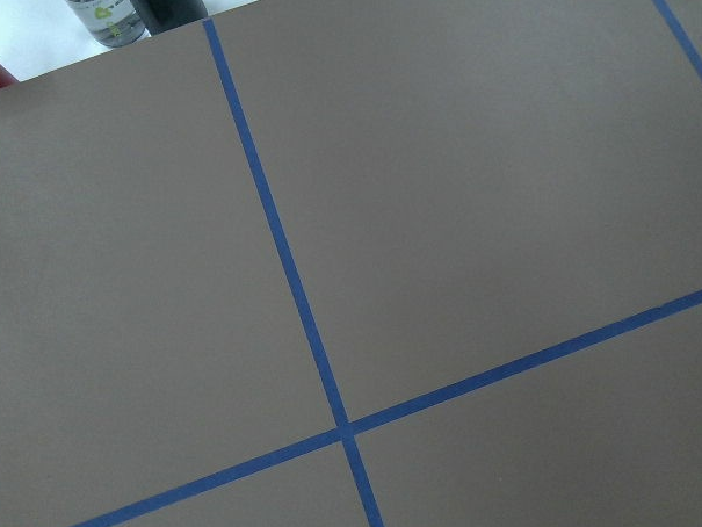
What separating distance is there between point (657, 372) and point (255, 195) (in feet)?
1.161

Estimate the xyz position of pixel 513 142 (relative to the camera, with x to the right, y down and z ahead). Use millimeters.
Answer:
(141, -105, 468)

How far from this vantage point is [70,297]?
17.89 inches

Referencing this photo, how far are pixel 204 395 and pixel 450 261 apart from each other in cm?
22.5

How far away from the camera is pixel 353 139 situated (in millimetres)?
476

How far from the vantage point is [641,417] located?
0.408m

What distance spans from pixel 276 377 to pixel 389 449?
0.104 meters

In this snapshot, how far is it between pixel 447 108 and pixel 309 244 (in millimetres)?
173

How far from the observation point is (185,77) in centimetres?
50.0

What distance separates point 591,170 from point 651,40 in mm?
143

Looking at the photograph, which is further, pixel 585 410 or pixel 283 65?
pixel 283 65

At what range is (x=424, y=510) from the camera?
0.401 m

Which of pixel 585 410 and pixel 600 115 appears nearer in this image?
pixel 585 410

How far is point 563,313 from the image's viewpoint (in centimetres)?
43.0

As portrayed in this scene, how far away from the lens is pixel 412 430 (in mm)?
415

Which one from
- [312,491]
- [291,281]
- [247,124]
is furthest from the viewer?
[247,124]

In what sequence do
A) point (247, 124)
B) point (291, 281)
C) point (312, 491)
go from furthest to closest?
point (247, 124)
point (291, 281)
point (312, 491)

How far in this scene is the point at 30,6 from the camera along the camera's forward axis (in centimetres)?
64.4

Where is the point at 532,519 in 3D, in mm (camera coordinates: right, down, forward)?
(133, 188, 395)

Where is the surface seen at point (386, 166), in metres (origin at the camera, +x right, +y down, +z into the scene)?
(0.031, -0.084, 0.469)

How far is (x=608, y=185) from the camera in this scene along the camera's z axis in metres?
0.454
